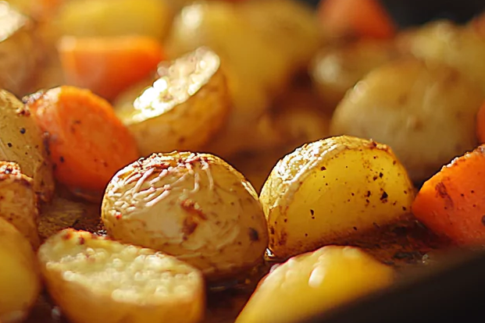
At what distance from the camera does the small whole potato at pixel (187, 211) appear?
Around 395 millimeters.
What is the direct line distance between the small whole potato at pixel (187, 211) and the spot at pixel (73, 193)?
Around 70 millimeters.
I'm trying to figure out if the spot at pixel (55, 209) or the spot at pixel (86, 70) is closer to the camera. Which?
The spot at pixel (55, 209).
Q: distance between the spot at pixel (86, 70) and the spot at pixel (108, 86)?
Around 9 millimeters.
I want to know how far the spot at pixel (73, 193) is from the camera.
Around 459 millimeters.
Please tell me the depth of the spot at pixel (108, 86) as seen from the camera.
Around 525 millimeters.
